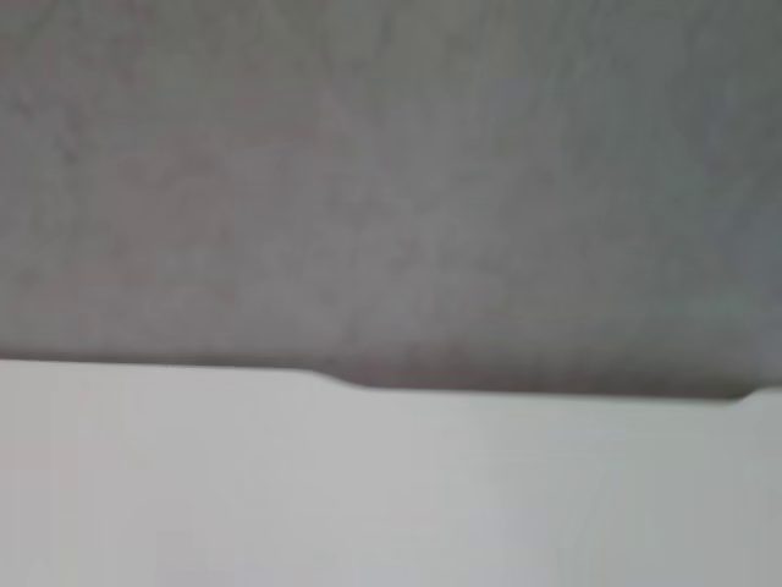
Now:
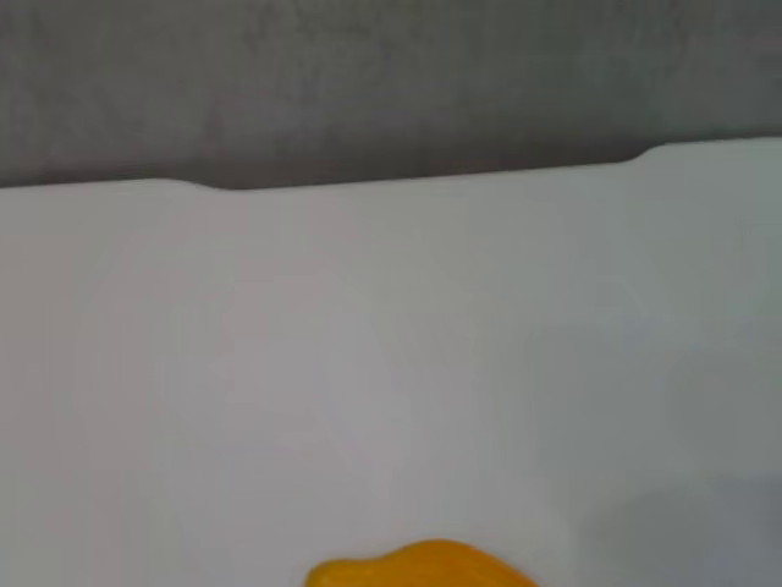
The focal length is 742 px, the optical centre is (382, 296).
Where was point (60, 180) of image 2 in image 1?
[190, 362]
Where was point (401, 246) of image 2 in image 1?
[500, 466]
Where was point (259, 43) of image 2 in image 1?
[389, 267]
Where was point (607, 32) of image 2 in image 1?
[698, 293]
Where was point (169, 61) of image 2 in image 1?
[309, 274]
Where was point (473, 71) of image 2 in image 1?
[572, 312]
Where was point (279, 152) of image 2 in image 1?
[386, 360]
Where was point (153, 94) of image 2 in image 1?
[289, 299]
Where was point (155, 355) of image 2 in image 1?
[270, 545]
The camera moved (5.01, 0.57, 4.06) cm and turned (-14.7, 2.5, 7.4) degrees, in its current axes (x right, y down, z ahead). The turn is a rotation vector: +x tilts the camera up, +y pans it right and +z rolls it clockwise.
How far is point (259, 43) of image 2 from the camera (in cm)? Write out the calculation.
In image 1: (389, 267)
Lens distortion: small
Corrected for the turn = (389, 267) rotated by (14.7, -2.5, -7.4) degrees = (339, 72)
Parallax in x = 339 - 259 = 80 px
Pixels from centre = 339 - 382 = -43 px
Depth = (focal length * move right - pixels from centre * move ahead) / parallax = (742 * 5.01 - (-43) * 4.06) / 80 = (3717.42 - (-174.58)) / 80 = 3892 / 80 = 48.6 cm
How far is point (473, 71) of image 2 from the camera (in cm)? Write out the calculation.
In image 1: (572, 312)
Lens distortion: small
Corrected for the turn = (572, 312) rotated by (14.7, -2.5, -7.4) degrees = (531, 96)
Parallax in x = 531 - 473 = 58 px
Pixels from centre = 531 - 382 = 149 px
Depth = (focal length * move right - pixels from centre * move ahead) / parallax = (742 * 5.01 - 149 * 4.06) / 58 = (3717.42 - 604.94) / 58 = 3112.48 / 58 = 53.7 cm
